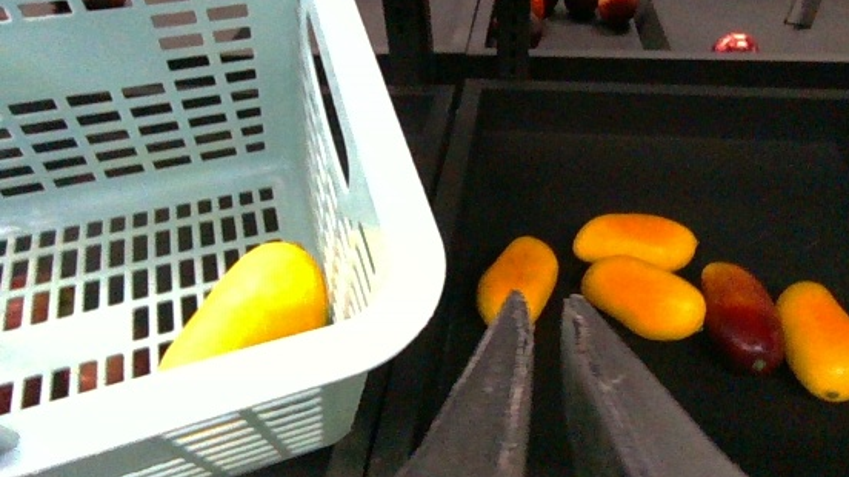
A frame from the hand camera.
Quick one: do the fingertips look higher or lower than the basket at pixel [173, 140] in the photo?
The fingertips are lower in the photo.
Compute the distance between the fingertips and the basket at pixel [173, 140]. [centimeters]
Estimated at 38.0 cm.
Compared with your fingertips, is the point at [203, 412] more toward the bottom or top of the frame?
The point at [203, 412] is nearer the bottom of the frame than the fingertips.
